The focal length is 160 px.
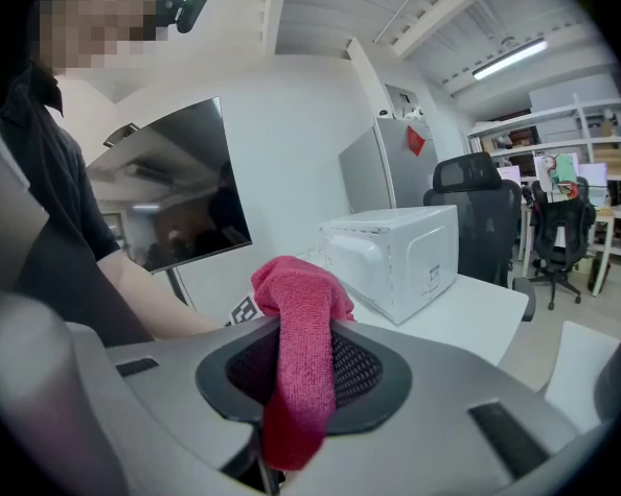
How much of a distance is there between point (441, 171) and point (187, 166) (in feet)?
3.95

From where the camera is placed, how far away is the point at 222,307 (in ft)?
3.89

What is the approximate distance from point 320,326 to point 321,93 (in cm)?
172.4

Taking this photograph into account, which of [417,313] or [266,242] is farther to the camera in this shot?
[266,242]

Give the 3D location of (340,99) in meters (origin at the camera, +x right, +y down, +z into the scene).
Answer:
(0.277, -1.360, 1.097)

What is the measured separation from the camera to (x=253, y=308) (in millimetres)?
268

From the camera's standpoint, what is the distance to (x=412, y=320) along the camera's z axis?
35.7 centimetres

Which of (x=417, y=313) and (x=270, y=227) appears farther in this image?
(x=270, y=227)

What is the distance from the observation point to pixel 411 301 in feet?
1.13

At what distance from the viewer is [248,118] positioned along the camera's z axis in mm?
971

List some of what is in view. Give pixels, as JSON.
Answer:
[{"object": "cloth", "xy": [301, 328]}]

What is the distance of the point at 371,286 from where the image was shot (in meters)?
0.41

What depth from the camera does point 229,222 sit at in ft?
1.98

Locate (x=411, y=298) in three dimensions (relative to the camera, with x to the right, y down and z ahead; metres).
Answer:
(0.247, 0.126, 0.343)

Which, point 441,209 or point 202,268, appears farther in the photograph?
point 202,268

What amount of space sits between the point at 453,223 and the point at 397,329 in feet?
1.09

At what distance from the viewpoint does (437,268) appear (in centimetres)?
35.8

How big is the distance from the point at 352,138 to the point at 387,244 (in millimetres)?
1324
